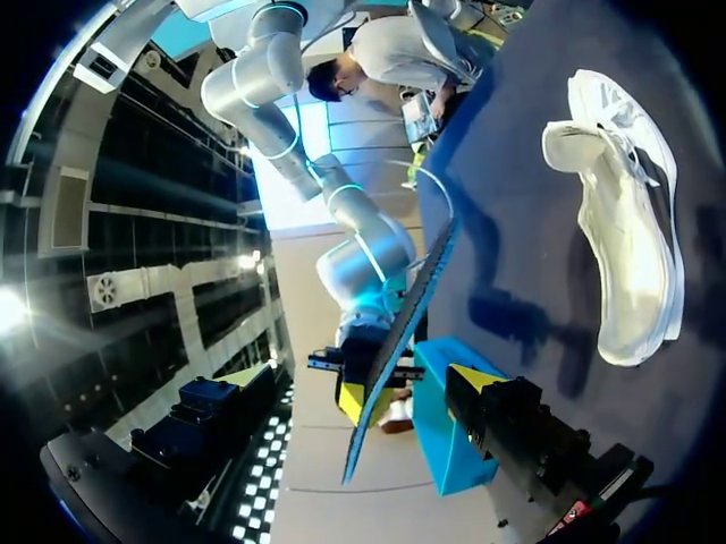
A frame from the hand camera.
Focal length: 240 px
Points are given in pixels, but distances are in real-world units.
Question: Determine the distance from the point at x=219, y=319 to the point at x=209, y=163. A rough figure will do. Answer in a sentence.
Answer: The real-world distance between the point at x=219, y=319 and the point at x=209, y=163 is approximately 3.4 m.

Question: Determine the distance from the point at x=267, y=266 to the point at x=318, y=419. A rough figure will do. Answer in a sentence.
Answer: The real-world distance between the point at x=267, y=266 and the point at x=318, y=419 is approximately 4.8 m.

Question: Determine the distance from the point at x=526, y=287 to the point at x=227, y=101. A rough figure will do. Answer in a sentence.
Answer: The real-world distance between the point at x=526, y=287 and the point at x=227, y=101 is approximately 0.6 m.

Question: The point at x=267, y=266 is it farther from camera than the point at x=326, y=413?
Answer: yep

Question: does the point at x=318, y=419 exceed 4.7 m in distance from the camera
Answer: nope

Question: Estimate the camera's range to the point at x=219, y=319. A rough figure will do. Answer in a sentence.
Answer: The distance between the lens and the point at x=219, y=319 is 4.5 m.

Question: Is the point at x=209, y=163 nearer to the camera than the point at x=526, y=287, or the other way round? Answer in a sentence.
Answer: Between the point at x=526, y=287 and the point at x=209, y=163, the lens is nearest to the point at x=526, y=287.

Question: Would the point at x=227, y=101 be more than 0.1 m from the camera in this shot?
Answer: yep

